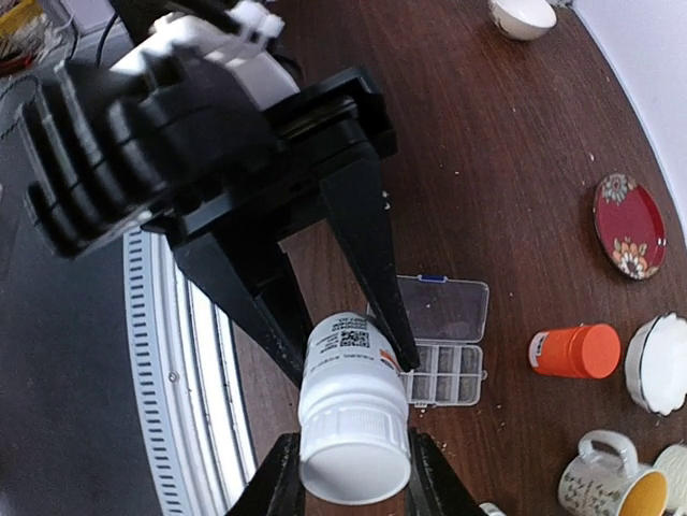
For a person facing the camera, which one is on their right, the white bottle at (354, 402) or the orange bottle at (583, 352)? The white bottle.
If we cropped this photo down to only its left half, would the orange bottle at (583, 352) still be in it? No.
